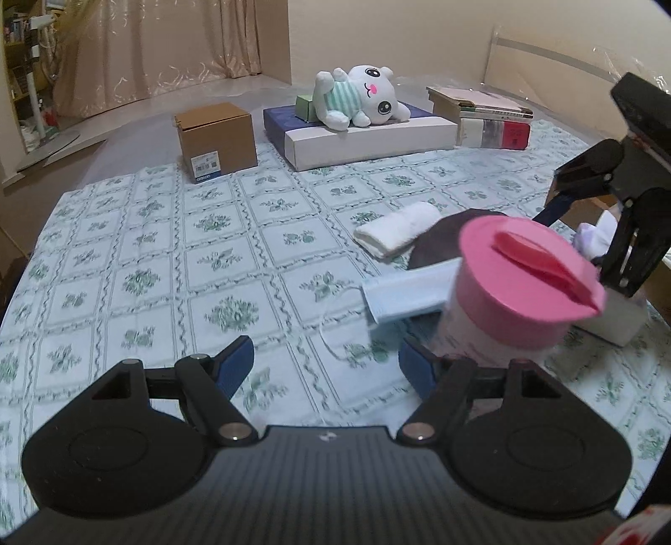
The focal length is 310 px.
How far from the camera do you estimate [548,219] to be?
24.9 cm

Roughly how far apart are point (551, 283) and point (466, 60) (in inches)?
74.33

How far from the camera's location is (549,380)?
7.0 centimetres

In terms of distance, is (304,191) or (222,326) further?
(304,191)

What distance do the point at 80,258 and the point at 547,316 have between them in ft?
1.708

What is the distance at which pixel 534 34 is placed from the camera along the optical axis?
1072 mm

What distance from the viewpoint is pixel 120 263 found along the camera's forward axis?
1.139 ft

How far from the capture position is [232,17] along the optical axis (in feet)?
4.546

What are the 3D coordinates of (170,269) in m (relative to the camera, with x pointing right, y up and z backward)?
(-0.185, -0.005, -0.339)

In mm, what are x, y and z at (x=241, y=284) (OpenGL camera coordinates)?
(-90, -20, -322)

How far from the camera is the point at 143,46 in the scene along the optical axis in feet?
4.272

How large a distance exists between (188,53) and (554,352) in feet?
7.132

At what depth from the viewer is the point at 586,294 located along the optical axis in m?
0.123

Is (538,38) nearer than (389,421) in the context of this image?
No

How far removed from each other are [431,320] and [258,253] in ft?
0.675

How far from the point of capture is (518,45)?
3.934 feet

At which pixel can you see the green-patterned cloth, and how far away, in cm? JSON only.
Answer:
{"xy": [168, 260], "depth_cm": 35.2}

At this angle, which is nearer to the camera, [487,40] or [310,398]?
[310,398]
